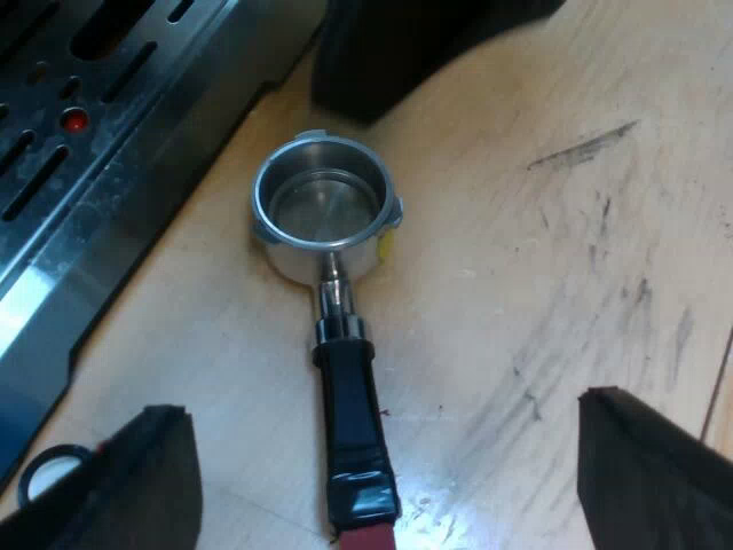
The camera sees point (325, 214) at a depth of 0.311 metres.
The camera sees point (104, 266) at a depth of 0.267 metres.
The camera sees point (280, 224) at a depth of 0.305 metres.
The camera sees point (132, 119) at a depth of 0.273 metres.
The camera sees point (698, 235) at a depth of 0.336 metres.
